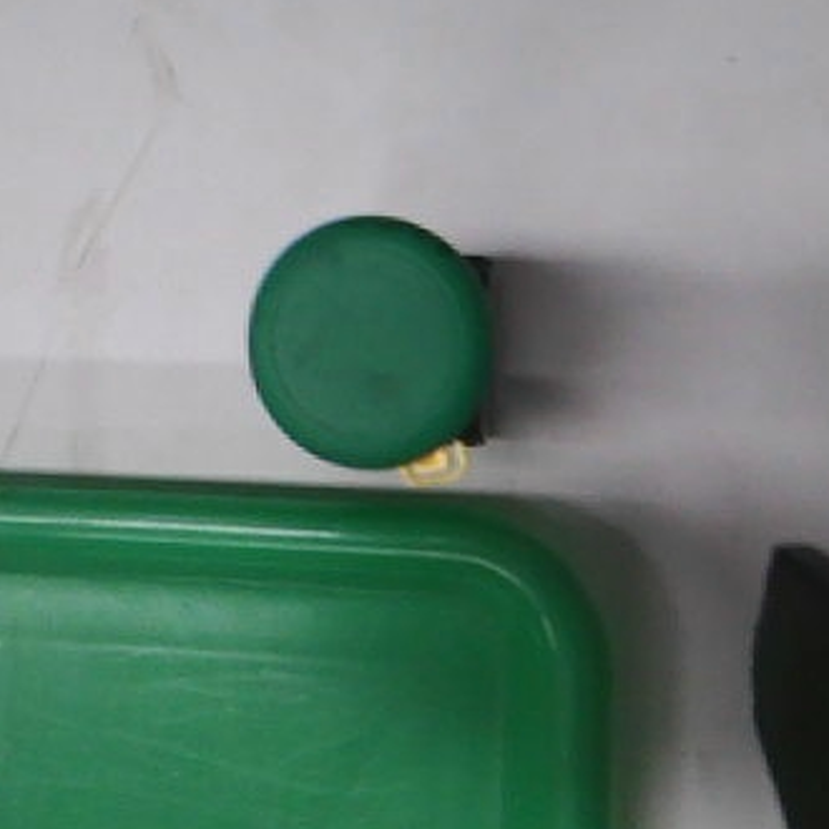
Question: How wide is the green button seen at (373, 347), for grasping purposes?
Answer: 1.5 inches

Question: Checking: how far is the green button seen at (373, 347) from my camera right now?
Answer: 7.5 inches

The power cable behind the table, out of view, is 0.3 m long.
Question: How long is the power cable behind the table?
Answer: The power cable is 0.3 m long.

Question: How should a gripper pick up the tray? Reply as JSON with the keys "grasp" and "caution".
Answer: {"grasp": "pinch the raised rim", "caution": "keep it level and avoid bumping the round object beside it"}

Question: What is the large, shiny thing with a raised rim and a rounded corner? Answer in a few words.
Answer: A plastic tray

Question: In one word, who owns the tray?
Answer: Unknown

